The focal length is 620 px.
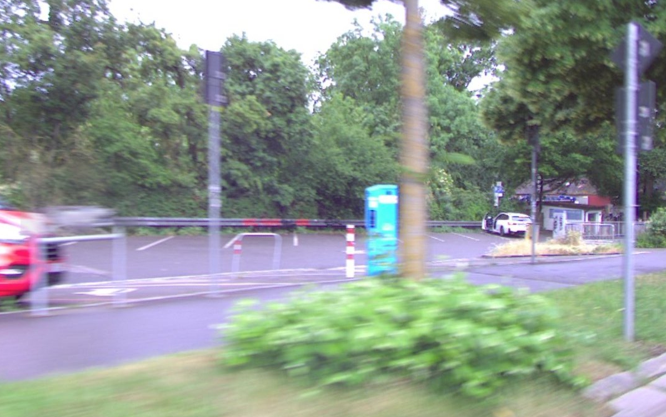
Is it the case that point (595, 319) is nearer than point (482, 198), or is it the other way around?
point (595, 319)

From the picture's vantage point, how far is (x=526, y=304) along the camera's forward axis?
836 cm

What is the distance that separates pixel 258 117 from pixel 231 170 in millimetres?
2589

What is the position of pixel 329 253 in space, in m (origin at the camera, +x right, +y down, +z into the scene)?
(-0.16, 1.48, 21.26)

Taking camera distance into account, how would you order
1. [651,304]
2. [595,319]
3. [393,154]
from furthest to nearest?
[393,154], [651,304], [595,319]

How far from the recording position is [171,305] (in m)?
7.62

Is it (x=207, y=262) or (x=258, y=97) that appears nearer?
(x=207, y=262)

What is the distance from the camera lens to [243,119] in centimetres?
2714

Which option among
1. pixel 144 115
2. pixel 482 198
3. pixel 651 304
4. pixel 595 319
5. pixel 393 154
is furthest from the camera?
pixel 482 198

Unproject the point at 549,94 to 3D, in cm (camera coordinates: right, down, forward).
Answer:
(411, -212, 1274)

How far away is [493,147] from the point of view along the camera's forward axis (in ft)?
171

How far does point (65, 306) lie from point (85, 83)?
1859 centimetres

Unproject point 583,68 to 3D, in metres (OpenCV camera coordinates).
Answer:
(5.17, -2.84, 13.97)

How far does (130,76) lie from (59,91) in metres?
3.06

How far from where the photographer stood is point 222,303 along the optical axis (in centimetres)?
798

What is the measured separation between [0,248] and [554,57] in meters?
10.3

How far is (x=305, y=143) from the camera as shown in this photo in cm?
2965

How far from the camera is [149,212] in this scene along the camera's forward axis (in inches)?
972

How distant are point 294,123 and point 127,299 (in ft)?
68.1

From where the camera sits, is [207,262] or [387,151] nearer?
[207,262]

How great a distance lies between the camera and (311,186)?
3121cm

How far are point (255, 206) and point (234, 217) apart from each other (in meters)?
1.84

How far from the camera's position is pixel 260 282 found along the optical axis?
36.3 feet
